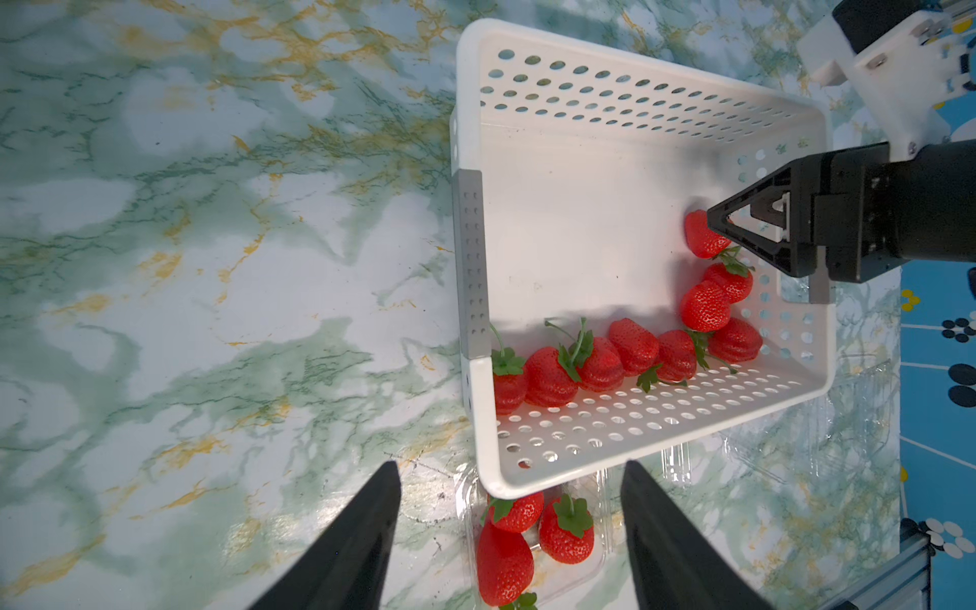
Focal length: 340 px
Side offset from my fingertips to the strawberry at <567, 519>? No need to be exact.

2in to the right

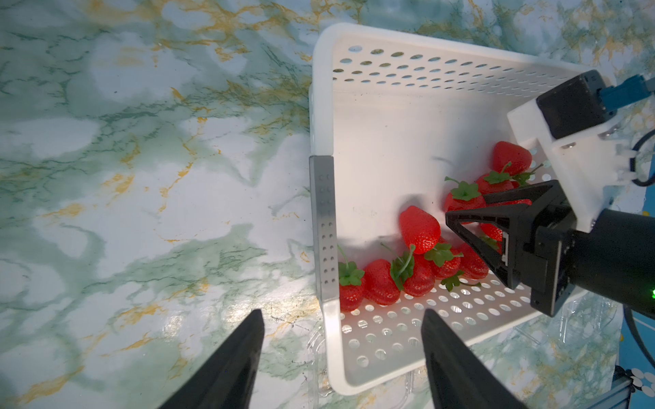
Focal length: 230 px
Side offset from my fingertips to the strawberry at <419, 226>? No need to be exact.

3in to the right

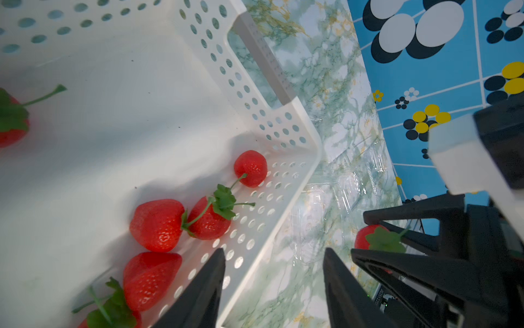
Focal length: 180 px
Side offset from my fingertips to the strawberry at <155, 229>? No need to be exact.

4in to the left

